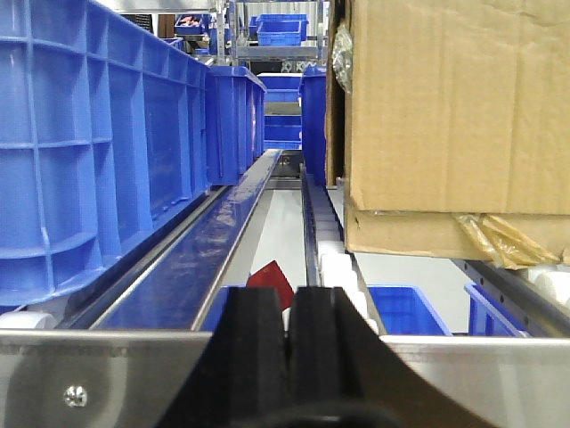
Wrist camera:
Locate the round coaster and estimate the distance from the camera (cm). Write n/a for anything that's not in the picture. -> n/a
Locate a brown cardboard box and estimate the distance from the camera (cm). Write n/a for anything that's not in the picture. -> [455, 116], 29.2 cm
